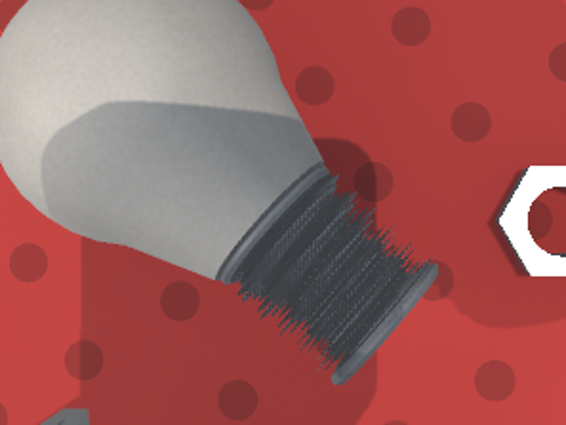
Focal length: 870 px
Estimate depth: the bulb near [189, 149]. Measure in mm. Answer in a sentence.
The camera depth at the bulb near [189, 149] is 128mm.
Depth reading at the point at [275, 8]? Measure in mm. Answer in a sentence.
From where the picture was taken, the point at [275, 8] is about 168mm away.
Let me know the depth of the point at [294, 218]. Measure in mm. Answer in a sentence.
The point at [294, 218] appears at a camera distance of 135mm.
